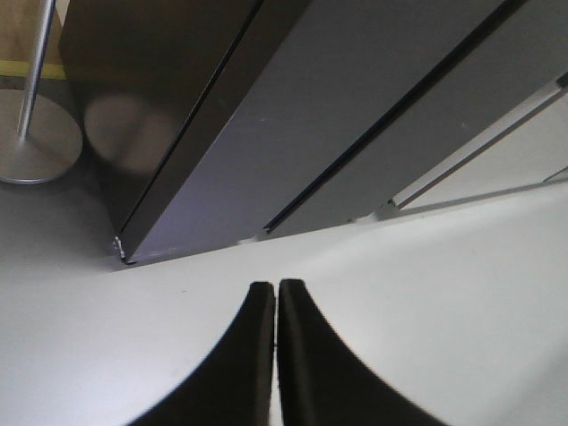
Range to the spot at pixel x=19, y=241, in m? 0.999 meters.
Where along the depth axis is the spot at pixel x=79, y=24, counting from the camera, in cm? 112.3 centimeters.
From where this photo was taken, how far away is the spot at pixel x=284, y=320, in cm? 9.7 centimeters.
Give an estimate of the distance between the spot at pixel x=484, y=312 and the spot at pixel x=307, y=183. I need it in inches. 41.7 inches.
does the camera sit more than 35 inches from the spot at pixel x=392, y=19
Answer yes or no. No.
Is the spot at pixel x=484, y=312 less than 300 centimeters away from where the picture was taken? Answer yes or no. Yes.
